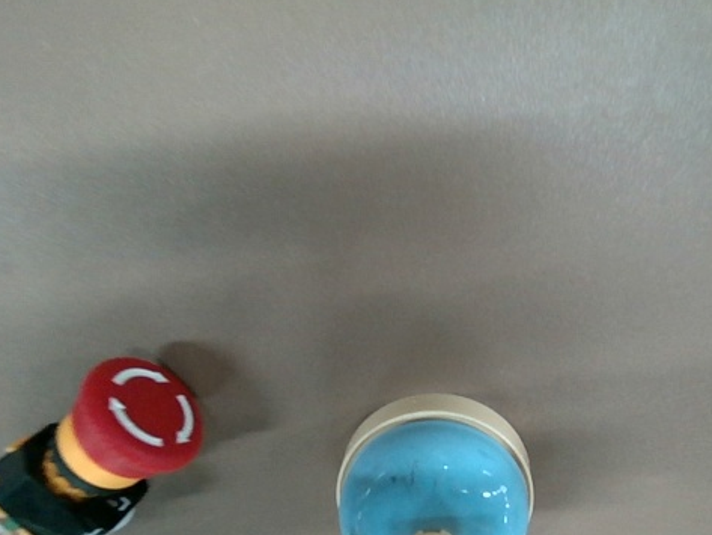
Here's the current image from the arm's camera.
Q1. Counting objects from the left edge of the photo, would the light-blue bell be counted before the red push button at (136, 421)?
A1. No

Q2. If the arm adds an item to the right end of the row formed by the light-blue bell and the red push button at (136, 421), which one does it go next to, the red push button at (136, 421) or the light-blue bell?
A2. The light-blue bell

